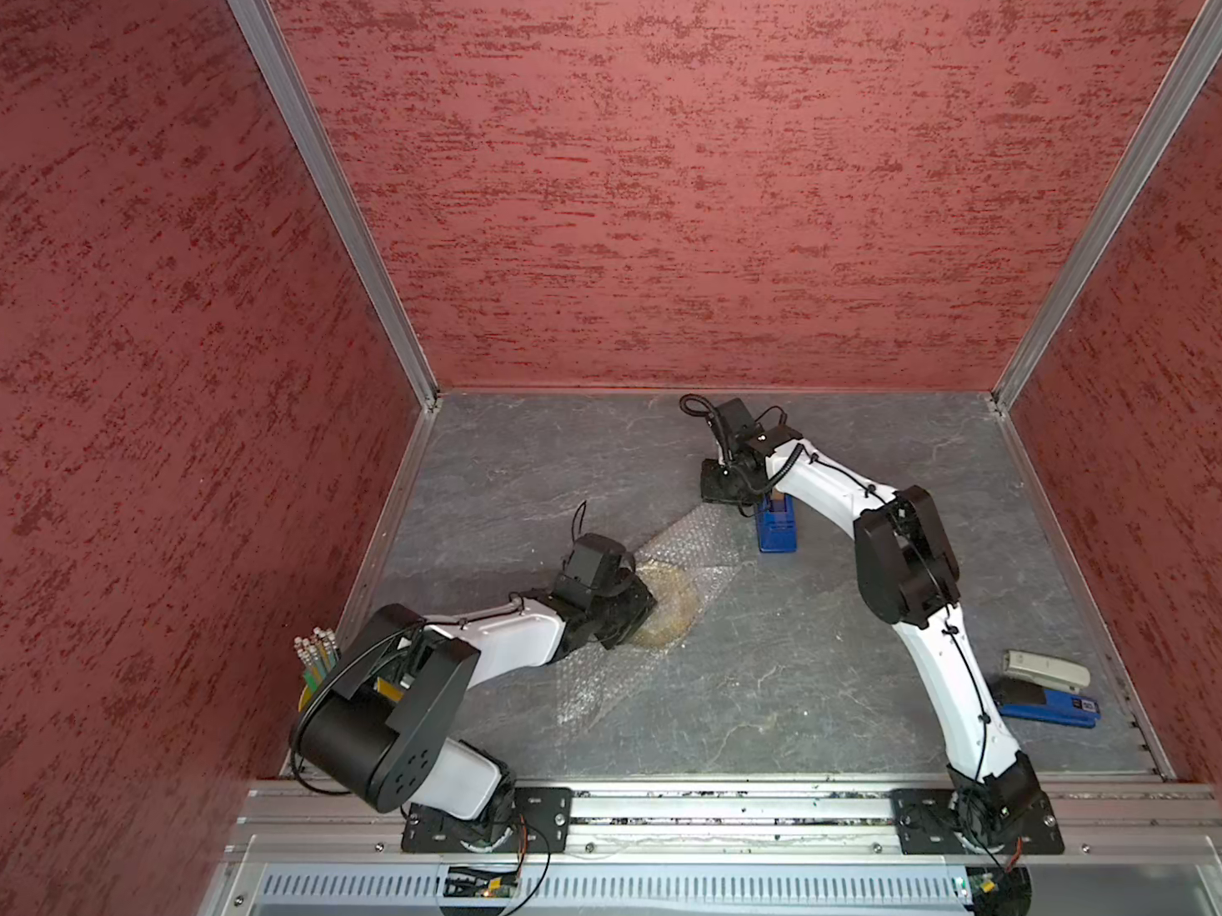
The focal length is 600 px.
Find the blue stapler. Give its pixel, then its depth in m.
(1059, 708), 0.819 m
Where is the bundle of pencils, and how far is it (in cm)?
(317, 652), 71.5 cm
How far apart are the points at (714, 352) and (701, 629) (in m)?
0.537
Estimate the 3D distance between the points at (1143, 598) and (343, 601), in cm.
125.0
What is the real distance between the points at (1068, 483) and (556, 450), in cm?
93.4
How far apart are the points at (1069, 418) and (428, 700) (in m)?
1.093
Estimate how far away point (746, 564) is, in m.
0.986
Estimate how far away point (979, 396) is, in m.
1.240
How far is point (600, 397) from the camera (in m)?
1.231
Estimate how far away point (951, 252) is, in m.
1.017
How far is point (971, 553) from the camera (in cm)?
100.9
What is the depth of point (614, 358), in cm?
120.4
